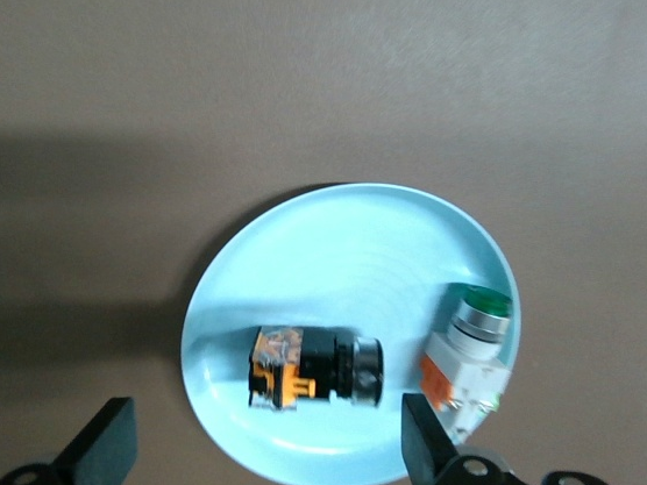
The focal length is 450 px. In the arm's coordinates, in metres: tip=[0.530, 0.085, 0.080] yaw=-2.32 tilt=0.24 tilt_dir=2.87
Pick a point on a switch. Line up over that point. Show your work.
Switch: pixel (471, 352)
Going straight down, the gripper lands at: (263, 307)
Error right in the image ≈ 0.108 m
Error up in the image ≈ -0.024 m
Image right, in the arm's axes = (cos(yaw), sin(yaw)) = (cos(-2.32), sin(-2.32)) = (-0.681, -0.732)
Image up, in the arm's axes = (-sin(yaw), cos(yaw)) = (0.732, -0.681)
Move = error right × image right + error up × image up = 0.108 × (-0.681, -0.732) + (-0.024) × (0.732, -0.681) = (-0.091, -0.063) m
Target = tip + move = (0.530, 0.085) + (-0.091, -0.063) = (0.439, 0.022) m
Distance to move = √((-0.091)² + (-0.063)²) = 0.111 m
Lined up to begin with (within 0.02 m)? 0.111 ≥ 0.02, so no
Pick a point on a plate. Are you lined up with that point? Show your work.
Plate: pixel (365, 252)
Going straight down, the gripper lands at: (263, 307)
Error right in the image ≈ 0.055 m
Error up in the image ≈ 0.027 m
Image right, in the arm's axes = (cos(yaw), sin(yaw)) = (cos(-2.32), sin(-2.32)) = (-0.681, -0.732)
Image up, in the arm's axes = (-sin(yaw), cos(yaw)) = (0.732, -0.681)
Move = error right × image right + error up × image up = 0.055 × (-0.681, -0.732) + 0.027 × (0.732, -0.681) = (-0.018, -0.059) m
Target = tip + move = (0.530, 0.085) + (-0.018, -0.059) = (0.512, 0.026) m
Distance to move = √((-0.018)² + (-0.059)²) = 0.062 m
Lined up (within 0.02 m)? 0.062 ≥ 0.02, so no
